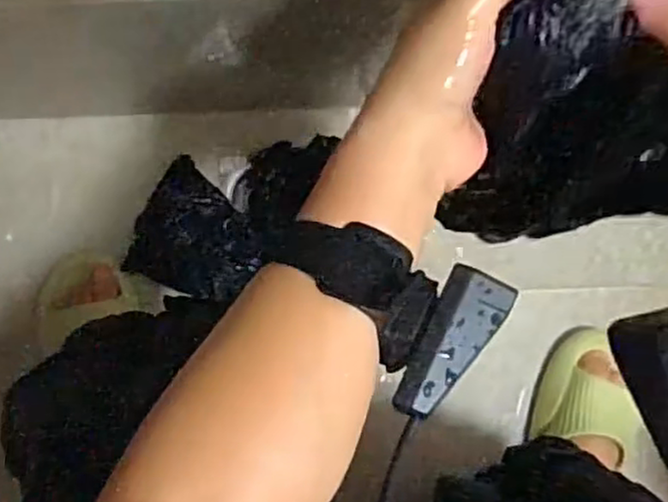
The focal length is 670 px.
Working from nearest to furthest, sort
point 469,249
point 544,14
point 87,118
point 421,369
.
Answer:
point 421,369
point 544,14
point 87,118
point 469,249

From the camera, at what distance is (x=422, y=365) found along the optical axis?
1.019ft

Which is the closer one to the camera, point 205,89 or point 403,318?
point 403,318

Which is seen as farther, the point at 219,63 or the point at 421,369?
the point at 219,63

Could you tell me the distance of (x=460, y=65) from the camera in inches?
12.79

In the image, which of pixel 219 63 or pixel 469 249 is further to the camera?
pixel 469 249

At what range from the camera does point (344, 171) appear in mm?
317

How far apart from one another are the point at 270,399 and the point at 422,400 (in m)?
0.072

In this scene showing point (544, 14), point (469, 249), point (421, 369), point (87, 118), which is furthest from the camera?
point (469, 249)

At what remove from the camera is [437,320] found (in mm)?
316

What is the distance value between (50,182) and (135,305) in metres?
0.168

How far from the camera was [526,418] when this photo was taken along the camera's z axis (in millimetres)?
832

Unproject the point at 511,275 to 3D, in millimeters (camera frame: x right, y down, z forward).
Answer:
(191, 35, 844)

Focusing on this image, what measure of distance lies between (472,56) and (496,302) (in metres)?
0.107

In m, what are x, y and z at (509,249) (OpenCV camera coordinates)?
(0.186, 0.006, 0.837)

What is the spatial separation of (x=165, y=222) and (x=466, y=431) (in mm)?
432

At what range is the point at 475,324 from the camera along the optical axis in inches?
12.53

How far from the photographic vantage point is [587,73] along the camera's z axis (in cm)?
35.2

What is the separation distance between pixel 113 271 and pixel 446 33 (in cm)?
47.6

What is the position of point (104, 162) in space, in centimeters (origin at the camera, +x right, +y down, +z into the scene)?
(-24.6, -9.4, 69.8)

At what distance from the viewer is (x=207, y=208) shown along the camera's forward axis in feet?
2.353

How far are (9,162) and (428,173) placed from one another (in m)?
0.548

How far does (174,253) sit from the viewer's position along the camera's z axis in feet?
2.331
